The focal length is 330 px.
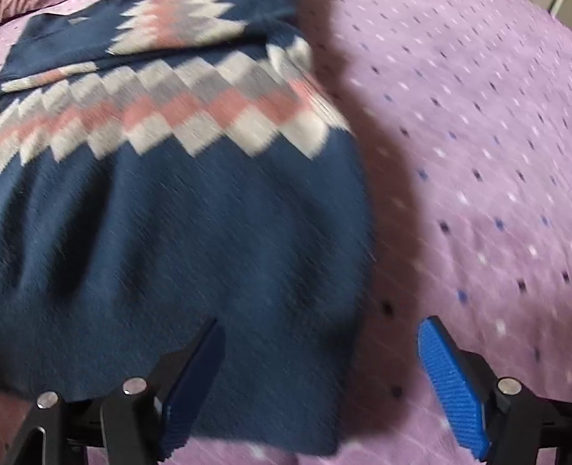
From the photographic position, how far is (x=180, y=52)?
12.18 inches

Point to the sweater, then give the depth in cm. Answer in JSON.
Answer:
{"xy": [133, 213], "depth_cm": 20.5}

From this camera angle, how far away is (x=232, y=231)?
0.197m

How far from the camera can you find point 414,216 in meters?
0.216

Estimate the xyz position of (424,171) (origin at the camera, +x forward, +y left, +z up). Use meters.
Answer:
(0.239, -0.108, 0.048)

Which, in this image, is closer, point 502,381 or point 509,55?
point 502,381

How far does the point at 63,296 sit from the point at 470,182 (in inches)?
12.14

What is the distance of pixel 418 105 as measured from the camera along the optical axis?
28.5cm

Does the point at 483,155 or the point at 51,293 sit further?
the point at 483,155

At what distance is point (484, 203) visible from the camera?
22.3 cm

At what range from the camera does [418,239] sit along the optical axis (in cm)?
20.6

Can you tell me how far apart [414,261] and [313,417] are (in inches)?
4.54

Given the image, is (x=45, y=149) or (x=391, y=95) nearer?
(x=45, y=149)

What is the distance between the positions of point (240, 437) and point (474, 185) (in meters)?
0.243

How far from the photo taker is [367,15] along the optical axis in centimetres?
38.1

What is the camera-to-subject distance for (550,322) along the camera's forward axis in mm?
168

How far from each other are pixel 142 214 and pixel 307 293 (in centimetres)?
12.1

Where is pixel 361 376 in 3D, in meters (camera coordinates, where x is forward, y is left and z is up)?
(0.164, -0.040, -0.079)
